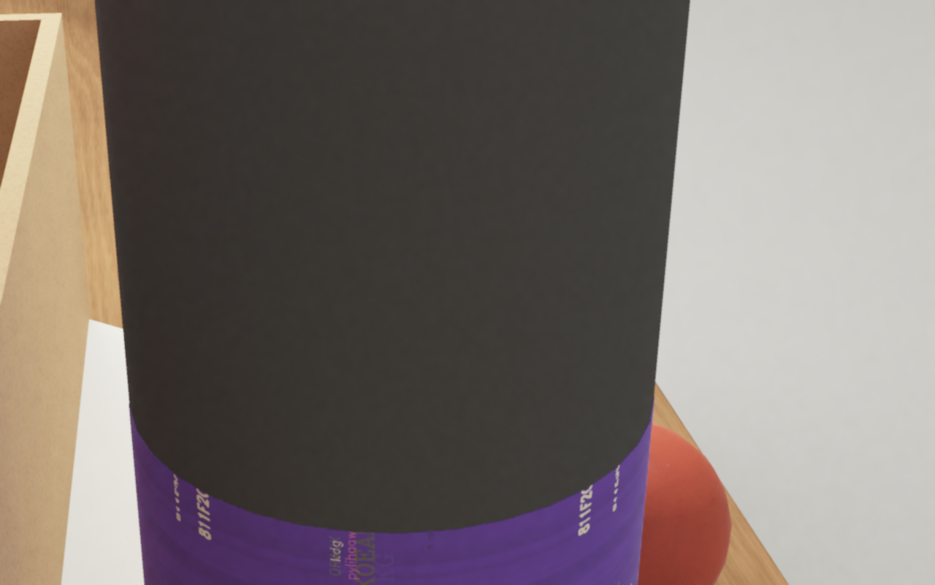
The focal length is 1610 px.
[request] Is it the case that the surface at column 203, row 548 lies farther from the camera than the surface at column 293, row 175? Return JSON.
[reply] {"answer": true}
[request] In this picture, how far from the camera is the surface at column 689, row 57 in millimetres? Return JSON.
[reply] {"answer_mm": 2989}
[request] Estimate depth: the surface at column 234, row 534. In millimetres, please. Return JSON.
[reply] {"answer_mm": 241}
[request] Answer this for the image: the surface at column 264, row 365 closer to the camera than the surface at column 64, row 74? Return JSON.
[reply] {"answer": true}
